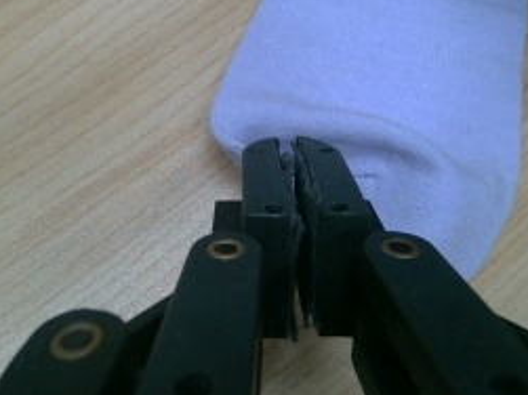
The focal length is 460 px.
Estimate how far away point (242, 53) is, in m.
0.133
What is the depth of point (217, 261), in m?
0.067
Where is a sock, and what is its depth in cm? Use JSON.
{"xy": [375, 70], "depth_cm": 13.0}
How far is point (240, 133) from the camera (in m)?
0.104
